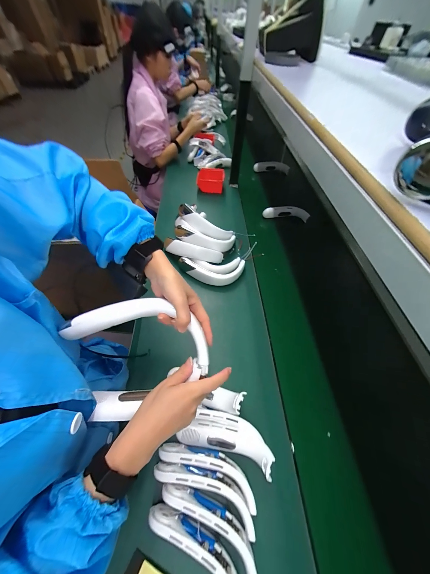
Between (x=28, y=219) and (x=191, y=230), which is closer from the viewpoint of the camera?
(x=28, y=219)

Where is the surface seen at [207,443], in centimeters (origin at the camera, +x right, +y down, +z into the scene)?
(-1.6, 32.8, 42.8)

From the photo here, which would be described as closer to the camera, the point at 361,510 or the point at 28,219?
the point at 28,219

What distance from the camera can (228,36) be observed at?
4.559ft

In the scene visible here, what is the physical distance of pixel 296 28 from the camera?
0.656 m

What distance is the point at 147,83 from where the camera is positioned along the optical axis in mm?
985

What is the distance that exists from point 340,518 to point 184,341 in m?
0.482

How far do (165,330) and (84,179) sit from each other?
42.6 cm

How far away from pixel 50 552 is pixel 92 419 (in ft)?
0.379

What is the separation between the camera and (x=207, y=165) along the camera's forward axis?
109.5 cm

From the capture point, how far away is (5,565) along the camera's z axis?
181 mm

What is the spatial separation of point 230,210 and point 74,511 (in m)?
1.012

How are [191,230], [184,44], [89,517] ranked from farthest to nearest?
[184,44] > [191,230] > [89,517]

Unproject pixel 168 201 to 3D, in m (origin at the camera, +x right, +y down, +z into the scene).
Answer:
(-0.248, -0.452, 1.083)

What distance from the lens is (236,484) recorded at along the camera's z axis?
382 mm

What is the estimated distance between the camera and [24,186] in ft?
0.773

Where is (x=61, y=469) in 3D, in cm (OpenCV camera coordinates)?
(-17.1, 20.2, 22.6)

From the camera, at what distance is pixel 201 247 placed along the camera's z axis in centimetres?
68.3

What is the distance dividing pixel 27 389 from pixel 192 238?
0.589 meters

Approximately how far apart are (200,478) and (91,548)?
0.222 metres

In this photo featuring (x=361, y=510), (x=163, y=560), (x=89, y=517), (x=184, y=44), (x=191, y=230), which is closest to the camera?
(x=89, y=517)

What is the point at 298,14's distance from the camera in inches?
27.91

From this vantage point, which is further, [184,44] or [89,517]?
[184,44]
